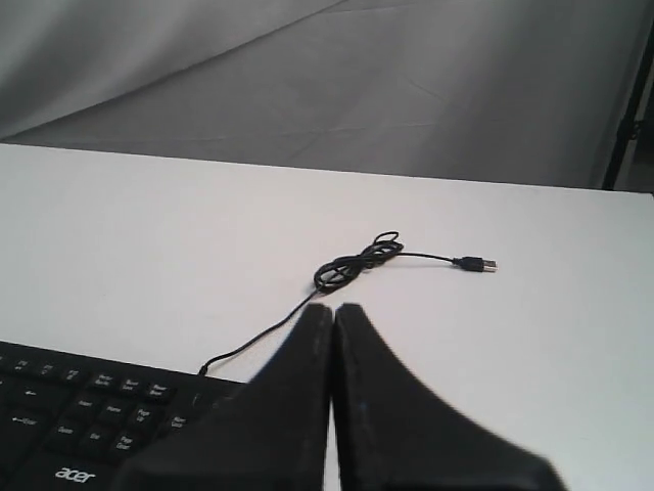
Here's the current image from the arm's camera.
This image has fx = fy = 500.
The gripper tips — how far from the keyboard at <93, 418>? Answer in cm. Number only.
21.1
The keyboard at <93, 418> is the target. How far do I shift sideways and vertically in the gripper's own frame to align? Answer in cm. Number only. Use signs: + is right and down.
-12.5, 11.9
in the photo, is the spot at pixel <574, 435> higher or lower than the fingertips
lower
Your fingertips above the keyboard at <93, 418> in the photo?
yes
